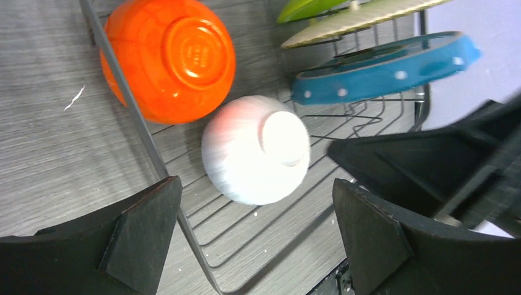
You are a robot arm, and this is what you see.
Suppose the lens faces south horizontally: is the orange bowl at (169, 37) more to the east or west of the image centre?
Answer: east
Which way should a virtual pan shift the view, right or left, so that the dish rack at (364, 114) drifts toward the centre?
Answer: right
